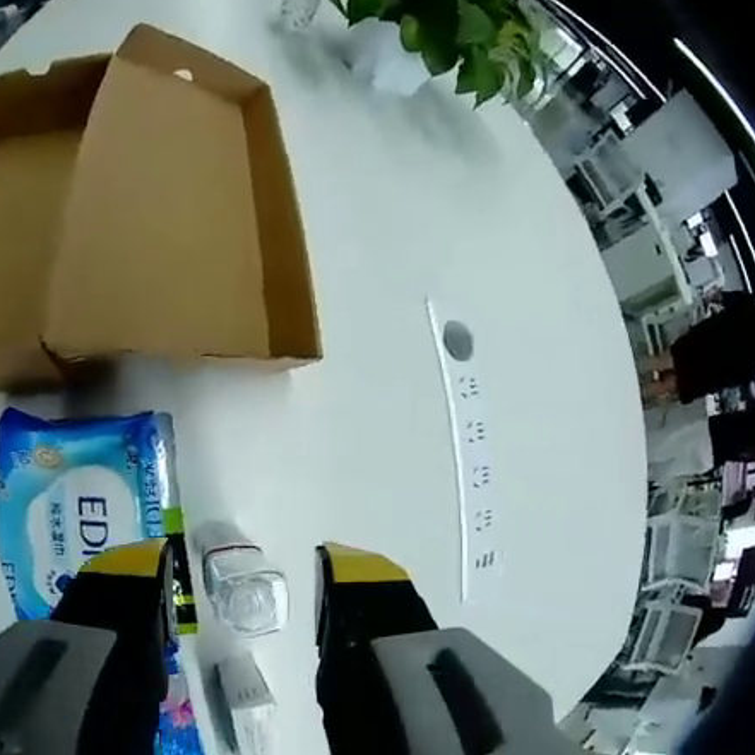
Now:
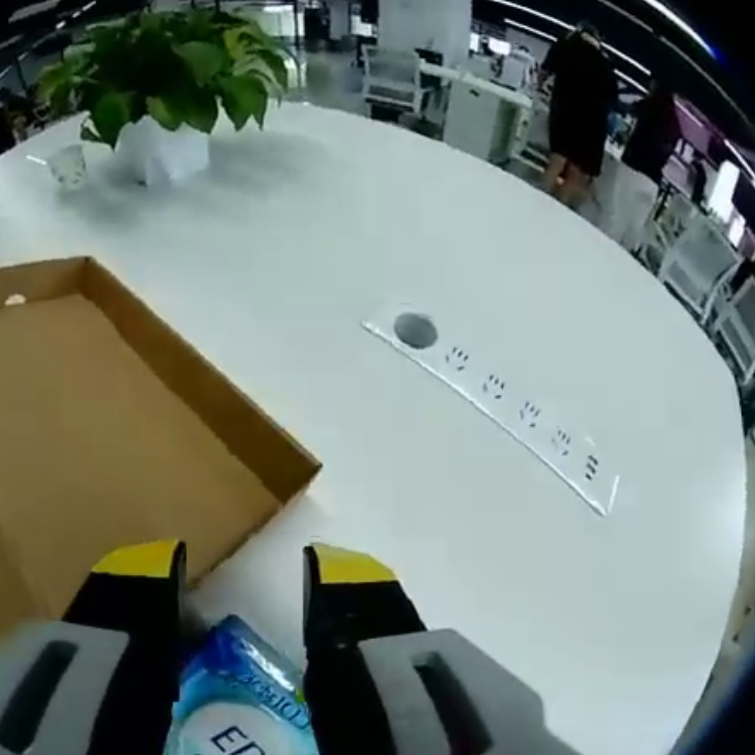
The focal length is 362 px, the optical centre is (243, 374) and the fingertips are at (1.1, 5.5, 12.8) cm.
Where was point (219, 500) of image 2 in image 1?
[228, 324]
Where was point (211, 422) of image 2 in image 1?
[267, 273]
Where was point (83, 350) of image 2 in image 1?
[212, 147]
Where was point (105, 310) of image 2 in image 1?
[249, 135]
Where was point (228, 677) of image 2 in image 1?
[133, 455]
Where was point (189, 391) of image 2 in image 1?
[269, 241]
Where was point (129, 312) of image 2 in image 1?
[269, 151]
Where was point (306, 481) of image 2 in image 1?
[301, 358]
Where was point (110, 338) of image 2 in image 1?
[238, 158]
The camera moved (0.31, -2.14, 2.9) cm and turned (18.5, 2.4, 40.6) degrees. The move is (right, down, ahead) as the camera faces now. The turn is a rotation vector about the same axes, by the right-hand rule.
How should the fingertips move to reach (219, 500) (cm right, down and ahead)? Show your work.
In image 1: (228, 324)
Lens distortion: too large to triangulate
Depth ≈ 20.4 cm
Right of the camera ≈ -1.4 cm
Down from the camera ≈ 7.4 cm
Offset = (right, down, depth) − fingertips = (-1.4, 7.4, 20.4) − (1.1, 5.5, 12.8) = (-2.5, 1.9, 7.6) cm
Between the fingers? no
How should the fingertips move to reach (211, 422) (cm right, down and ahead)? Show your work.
In image 1: (267, 273)
Lens distortion: too large to triangulate
Depth ≈ 24.7 cm
Right of the camera = (x − centre x) × depth / focal length = (211 − 243) × 24.7 / 362 = -2.2 cm
Down from the camera = (y − centre y) × depth / focal length = (422 − 374) × 24.7 / 362 = 3.3 cm
Offset = (right, down, depth) − fingertips = (-2.2, 3.3, 24.7) − (1.1, 5.5, 12.8) = (-3.3, -2.2, 11.9) cm
Between the fingers? no
